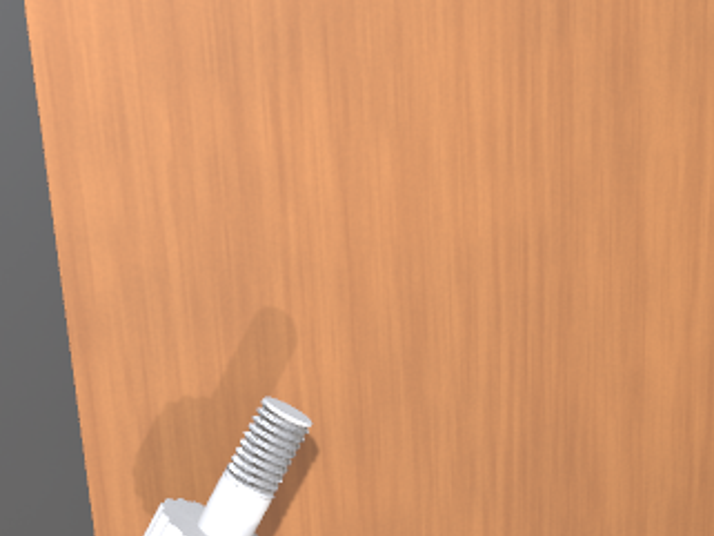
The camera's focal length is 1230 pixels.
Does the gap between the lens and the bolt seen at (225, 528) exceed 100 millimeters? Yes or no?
Yes
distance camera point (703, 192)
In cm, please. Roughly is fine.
25 centimeters
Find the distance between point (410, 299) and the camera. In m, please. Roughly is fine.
0.23 meters
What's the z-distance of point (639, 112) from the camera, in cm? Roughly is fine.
24 centimeters
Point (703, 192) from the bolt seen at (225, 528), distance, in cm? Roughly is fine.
11 centimeters
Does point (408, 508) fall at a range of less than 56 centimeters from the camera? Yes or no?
Yes
